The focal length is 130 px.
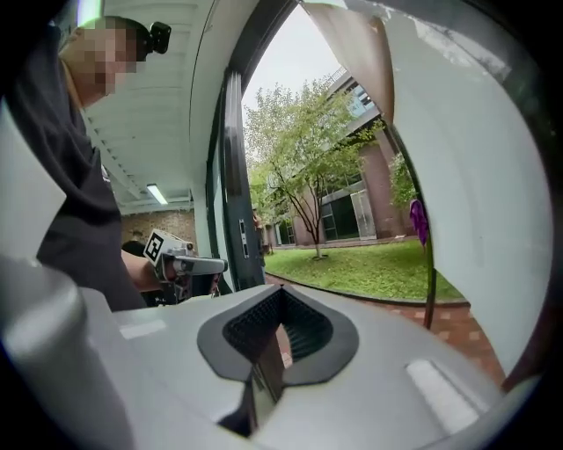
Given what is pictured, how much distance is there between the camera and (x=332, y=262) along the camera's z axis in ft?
12.619

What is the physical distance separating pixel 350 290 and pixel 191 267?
241.6 centimetres

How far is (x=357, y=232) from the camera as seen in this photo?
21.920 ft

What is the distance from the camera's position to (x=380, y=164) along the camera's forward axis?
5186mm

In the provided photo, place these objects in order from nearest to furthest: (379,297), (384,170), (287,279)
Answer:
(379,297) < (287,279) < (384,170)

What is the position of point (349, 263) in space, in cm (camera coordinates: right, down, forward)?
(185.7, 115.0, 334.9)

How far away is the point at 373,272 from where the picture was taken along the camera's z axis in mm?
2306

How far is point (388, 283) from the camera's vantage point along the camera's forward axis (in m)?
1.710

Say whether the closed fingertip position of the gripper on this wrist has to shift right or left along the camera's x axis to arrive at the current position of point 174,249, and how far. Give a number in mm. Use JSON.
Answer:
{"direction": "left", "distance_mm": 215}

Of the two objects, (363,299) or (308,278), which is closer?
(363,299)

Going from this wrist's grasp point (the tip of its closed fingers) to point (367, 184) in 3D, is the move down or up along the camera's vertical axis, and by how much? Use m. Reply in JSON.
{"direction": "up", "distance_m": 1.960}

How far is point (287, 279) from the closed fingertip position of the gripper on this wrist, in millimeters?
3539

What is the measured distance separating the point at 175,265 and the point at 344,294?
2.335 meters

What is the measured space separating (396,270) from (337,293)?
4.322 ft

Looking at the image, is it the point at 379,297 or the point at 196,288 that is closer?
the point at 196,288

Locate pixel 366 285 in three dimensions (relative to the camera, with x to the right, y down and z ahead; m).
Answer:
(1.438, 1.091, 1.926)

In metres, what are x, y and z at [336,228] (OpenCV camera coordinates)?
(3.358, 0.400, 7.892)

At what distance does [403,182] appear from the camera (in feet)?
7.366

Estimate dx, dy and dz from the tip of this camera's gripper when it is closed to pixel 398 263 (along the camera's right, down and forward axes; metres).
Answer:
(2.540, 0.853, 2.163)

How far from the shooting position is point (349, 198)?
6.925m

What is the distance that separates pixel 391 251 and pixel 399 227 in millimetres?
2653

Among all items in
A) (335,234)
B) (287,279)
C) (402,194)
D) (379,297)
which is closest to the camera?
(379,297)

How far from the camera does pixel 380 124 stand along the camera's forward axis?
2535 mm

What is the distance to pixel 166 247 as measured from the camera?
0.700 ft

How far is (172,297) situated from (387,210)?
7.177m

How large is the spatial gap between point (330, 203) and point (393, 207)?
3776 millimetres

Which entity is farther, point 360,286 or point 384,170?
point 384,170
